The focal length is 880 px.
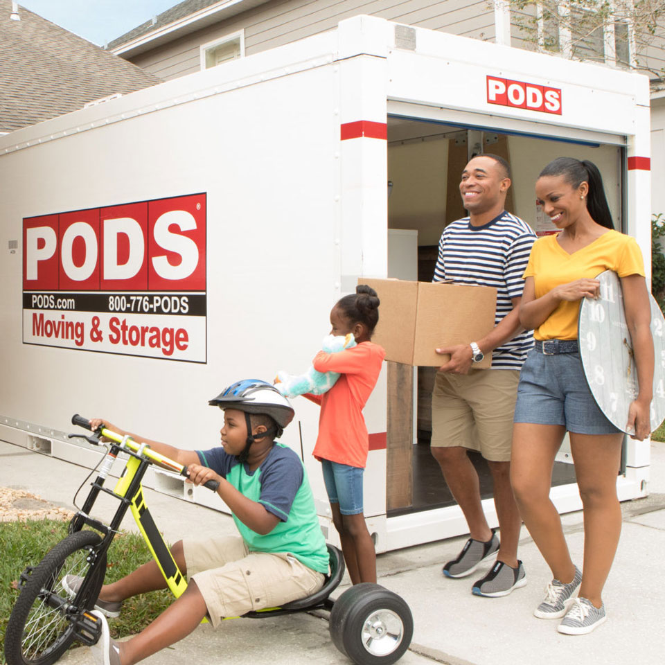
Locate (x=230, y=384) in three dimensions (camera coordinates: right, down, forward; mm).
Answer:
(-608, 307, 5207)

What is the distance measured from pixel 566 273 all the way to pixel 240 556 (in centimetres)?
170

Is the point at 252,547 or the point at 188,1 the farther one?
the point at 188,1

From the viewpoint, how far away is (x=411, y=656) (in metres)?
3.34

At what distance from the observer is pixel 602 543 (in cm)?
349

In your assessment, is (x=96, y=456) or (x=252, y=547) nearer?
(x=252, y=547)

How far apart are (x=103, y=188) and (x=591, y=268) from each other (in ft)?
12.9

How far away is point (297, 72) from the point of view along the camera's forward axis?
15.2 feet

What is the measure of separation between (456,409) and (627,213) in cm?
213

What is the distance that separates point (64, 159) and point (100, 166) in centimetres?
56

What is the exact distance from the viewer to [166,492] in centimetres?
572

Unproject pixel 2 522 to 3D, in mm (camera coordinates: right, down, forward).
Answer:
(-1819, 1048, 4824)

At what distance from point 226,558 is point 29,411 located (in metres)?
4.40

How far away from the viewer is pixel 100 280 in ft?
20.8

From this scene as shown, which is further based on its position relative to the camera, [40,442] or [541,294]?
[40,442]

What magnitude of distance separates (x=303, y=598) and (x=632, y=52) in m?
10.9

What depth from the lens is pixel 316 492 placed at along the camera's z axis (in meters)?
4.61

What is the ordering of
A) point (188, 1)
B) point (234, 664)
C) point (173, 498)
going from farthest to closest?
point (188, 1)
point (173, 498)
point (234, 664)

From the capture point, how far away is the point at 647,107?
5.46 meters

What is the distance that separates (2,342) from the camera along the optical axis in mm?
7672

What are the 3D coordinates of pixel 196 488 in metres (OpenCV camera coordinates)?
(-0.84, 0.96, 5.40)

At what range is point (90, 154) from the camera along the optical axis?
6352 millimetres

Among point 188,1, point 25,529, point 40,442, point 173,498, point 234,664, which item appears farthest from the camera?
point 188,1
